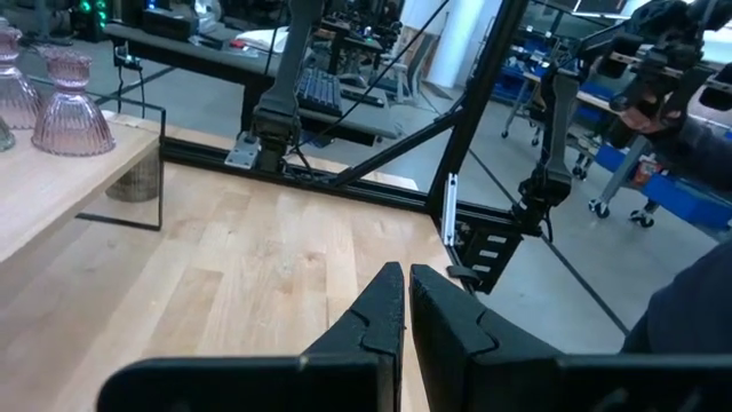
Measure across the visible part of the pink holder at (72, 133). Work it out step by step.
Actual size ≈ 10.0 cm
Edge pixels: (72, 156), (83, 54)
Size in pixels = √((83 − 72)² + (156 − 54)²) = 103 px
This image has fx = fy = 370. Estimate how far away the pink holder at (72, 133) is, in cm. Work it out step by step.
Distance from the camera = focal length × actual size / size in pixels = 370 × 10.0 / 103 = 35.9 cm
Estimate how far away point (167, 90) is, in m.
3.293
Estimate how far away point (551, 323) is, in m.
2.127
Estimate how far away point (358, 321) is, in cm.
7.0
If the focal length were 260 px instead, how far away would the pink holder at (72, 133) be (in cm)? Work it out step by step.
Distance from the camera = focal length × actual size / size in pixels = 260 × 10.0 / 103 = 25.2 cm
